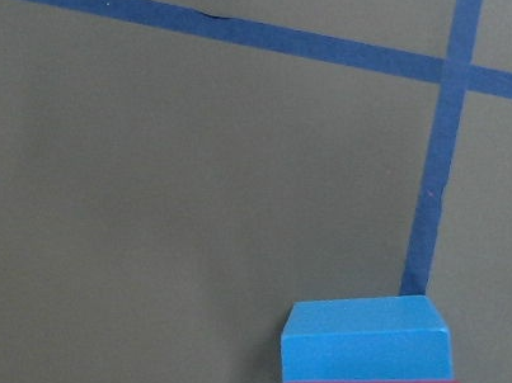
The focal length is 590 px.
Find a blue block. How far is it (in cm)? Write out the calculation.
Position in the image: (369, 339)
Endpoints: (282, 340), (448, 337)
Span in the image = √((448 − 282)² + (340 − 337)²) = 166 px
Physical span ≈ 4.8 cm
Distance from the camera = focal length × physical span ÷ span in the image = 590 × 4.8 ÷ 166 = 17.1 cm
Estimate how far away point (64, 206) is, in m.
0.223
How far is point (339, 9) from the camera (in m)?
0.226
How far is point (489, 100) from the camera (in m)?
0.224
